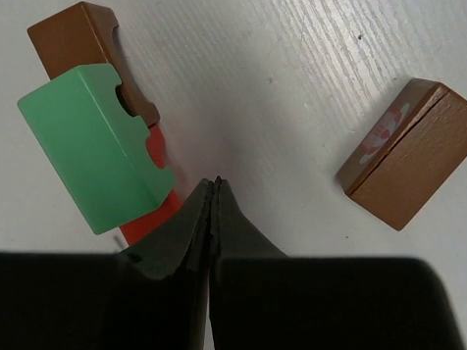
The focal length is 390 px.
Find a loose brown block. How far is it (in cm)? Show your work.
Position in the image: (417, 153)
Edge pixels: (367, 209), (458, 94)
Size in the image = √((458 - 367)² + (209 - 94)²) = 147 px
True size ≈ 5.8 cm
Depth = focal length × true size / size in the image = 390 × 5.8 / 147 = 15.4 cm
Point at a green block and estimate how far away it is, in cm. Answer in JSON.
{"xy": [94, 150], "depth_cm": 13.9}
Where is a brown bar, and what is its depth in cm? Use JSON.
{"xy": [78, 36], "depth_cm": 16.1}
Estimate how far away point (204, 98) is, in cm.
19.1
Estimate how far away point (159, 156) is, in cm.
17.1
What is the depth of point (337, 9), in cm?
17.5
